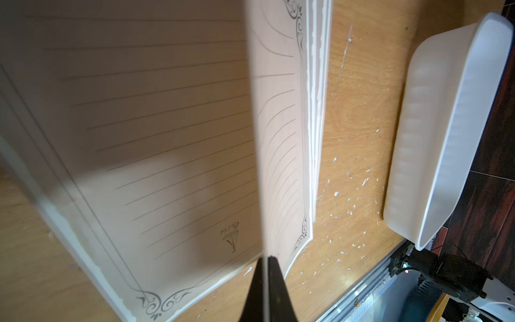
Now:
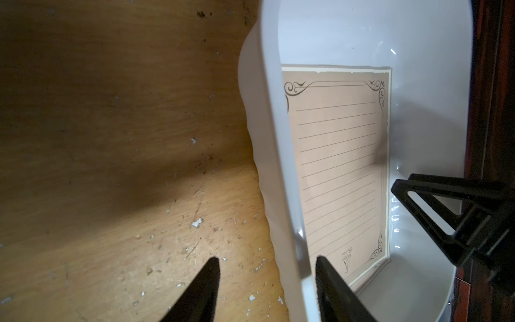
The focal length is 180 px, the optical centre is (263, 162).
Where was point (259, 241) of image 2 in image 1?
[387, 152]
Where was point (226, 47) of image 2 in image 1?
[407, 50]
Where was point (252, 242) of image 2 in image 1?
[385, 152]
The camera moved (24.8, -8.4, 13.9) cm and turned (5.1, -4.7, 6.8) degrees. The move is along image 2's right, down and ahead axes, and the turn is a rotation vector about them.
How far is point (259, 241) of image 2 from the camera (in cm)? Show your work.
In image 1: (387, 152)
Lens distortion: small, but non-square pixels can throw off triangulation
Depth by eye ≈ 16.4 cm
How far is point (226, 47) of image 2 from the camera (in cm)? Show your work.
In image 1: (407, 50)
Lens distortion: small, but non-square pixels can throw off triangulation
Depth by eye ≈ 12.9 cm
